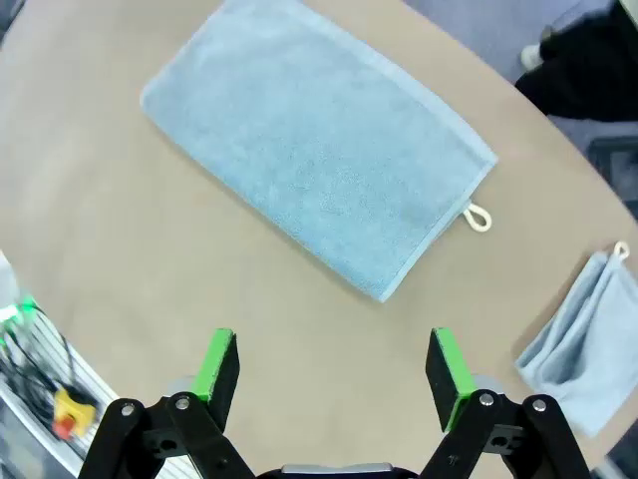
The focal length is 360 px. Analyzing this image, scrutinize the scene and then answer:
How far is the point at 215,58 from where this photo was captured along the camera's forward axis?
0.35 meters

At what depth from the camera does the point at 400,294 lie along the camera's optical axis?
35.1 cm

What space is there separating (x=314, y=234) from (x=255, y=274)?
0.245 feet

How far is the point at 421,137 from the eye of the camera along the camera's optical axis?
13.19 inches

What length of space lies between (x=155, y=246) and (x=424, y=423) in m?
0.36

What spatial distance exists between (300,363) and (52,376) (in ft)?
2.05

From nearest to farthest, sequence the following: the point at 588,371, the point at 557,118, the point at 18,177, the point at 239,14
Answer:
the point at 588,371 → the point at 239,14 → the point at 18,177 → the point at 557,118

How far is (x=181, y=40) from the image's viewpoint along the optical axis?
0.35 meters

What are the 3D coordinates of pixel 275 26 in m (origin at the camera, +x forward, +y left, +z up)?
(0.340, 0.050, 0.239)

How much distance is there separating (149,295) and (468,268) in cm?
35.3

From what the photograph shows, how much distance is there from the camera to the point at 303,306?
36.5cm

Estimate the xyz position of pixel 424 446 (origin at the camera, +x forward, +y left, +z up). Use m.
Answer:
(0.361, -0.118, -0.230)

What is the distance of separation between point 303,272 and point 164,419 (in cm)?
27.2

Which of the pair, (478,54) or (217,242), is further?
(478,54)

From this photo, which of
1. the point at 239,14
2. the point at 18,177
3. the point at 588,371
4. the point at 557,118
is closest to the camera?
the point at 588,371

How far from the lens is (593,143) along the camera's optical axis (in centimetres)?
107.7

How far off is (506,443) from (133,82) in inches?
18.63

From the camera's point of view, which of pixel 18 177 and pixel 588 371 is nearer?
pixel 588 371

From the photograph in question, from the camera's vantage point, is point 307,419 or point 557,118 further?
point 557,118

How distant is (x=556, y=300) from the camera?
13.05 inches

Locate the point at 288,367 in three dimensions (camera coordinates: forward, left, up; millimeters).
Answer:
(373, 35, -129)

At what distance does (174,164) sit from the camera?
1.206 feet

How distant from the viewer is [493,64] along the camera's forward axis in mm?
1131
